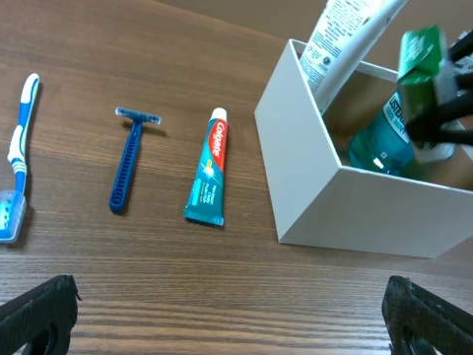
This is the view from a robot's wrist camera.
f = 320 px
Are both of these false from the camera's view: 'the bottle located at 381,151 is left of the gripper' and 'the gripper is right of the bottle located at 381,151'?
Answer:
yes
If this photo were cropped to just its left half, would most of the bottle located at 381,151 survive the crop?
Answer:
no
